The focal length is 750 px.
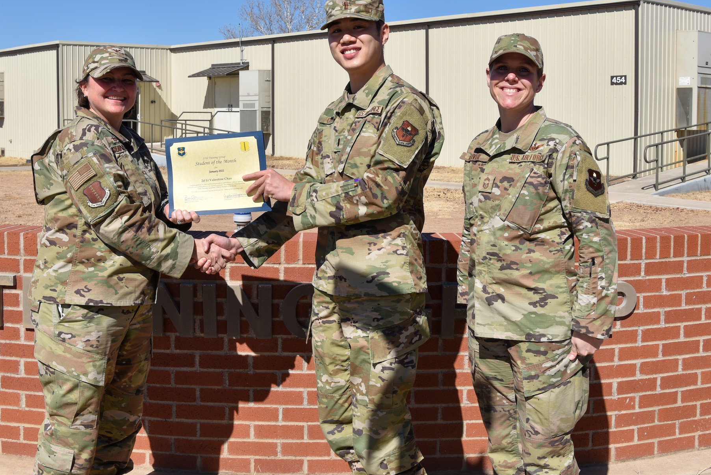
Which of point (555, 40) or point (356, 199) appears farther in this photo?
point (555, 40)

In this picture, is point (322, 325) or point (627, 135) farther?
point (627, 135)

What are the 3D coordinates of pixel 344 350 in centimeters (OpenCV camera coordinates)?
(-5, 47, 316)

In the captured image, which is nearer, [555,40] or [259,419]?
[259,419]

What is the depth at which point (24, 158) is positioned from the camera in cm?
2960

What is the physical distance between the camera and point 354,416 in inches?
124

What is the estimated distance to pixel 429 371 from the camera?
3833mm

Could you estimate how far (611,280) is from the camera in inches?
112

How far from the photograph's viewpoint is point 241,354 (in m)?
3.83

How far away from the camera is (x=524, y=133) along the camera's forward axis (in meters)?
2.98

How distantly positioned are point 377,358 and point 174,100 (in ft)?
91.4

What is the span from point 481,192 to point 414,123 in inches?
15.4

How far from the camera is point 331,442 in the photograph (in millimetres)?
3268

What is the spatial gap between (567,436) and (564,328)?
43 centimetres

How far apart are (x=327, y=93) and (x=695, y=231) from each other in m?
20.8

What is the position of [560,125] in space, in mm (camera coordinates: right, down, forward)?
(801, -435, 2951)

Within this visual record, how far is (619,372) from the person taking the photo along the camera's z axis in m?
3.93

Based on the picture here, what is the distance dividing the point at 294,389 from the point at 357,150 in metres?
1.38

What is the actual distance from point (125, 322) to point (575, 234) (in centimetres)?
184

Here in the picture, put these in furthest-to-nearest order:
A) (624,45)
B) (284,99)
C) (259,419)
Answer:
(284,99) > (624,45) > (259,419)

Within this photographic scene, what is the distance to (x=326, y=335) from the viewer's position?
10.4 feet

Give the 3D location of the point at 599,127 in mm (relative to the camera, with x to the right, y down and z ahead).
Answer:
(6187, -2788, 19175)

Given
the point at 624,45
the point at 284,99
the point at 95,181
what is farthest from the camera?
the point at 284,99
